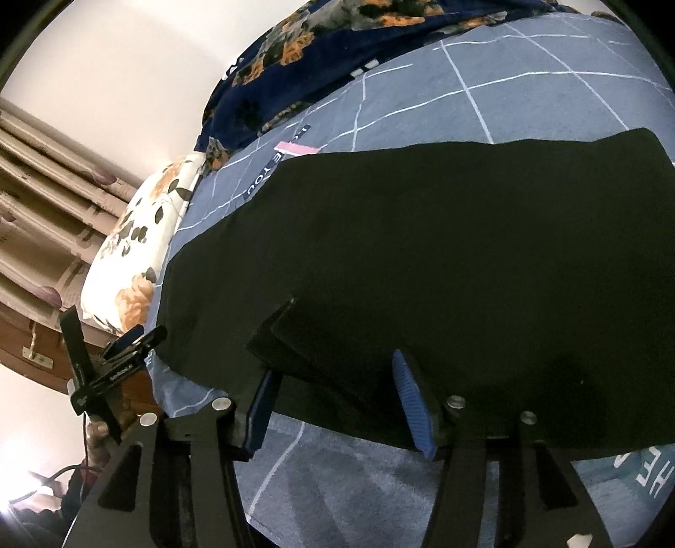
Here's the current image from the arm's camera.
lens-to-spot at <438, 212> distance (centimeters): 14.0
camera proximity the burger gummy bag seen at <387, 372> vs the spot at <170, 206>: not visible
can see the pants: yep
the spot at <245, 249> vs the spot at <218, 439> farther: spot at <245, 249>
